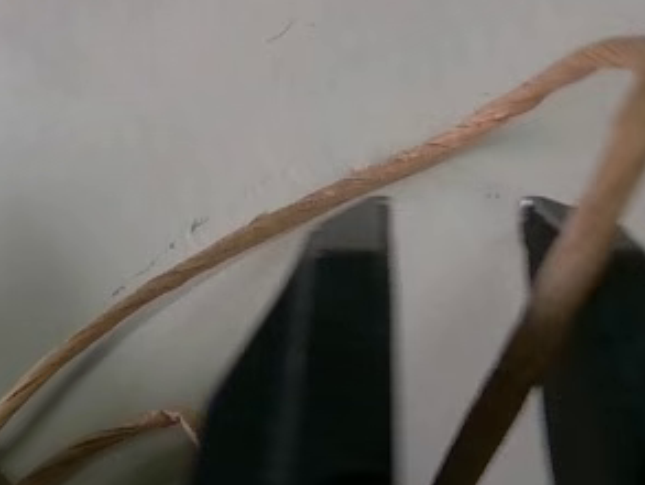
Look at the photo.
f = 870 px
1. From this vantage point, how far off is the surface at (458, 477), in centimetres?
7.7
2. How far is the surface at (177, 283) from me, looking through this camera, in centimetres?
13.1
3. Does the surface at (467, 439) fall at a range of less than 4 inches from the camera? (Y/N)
Y
